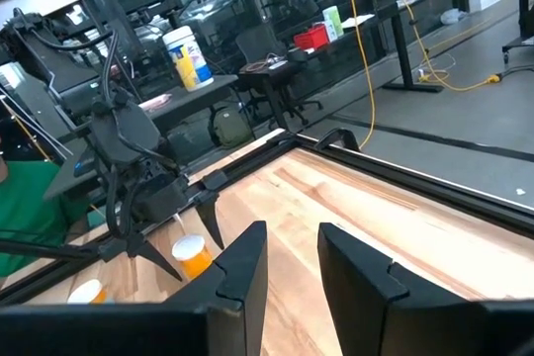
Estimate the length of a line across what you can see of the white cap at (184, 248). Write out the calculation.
True span ≈ 4.2 cm
Edge pixels: (173, 254), (202, 240)
Apparent span = sqrt((202 - 173)^2 + (254 - 240)^2) = 32 px
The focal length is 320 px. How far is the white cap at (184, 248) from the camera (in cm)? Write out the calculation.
Distance = focal length * true span / apparent span = 320 * 4.2 / 32 = 42.0 cm
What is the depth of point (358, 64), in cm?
390.7
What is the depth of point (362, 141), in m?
2.643
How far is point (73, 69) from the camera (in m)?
0.417
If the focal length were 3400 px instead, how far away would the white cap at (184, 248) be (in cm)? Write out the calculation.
Distance = focal length * true span / apparent span = 3400 * 4.2 / 32 = 446.2 cm
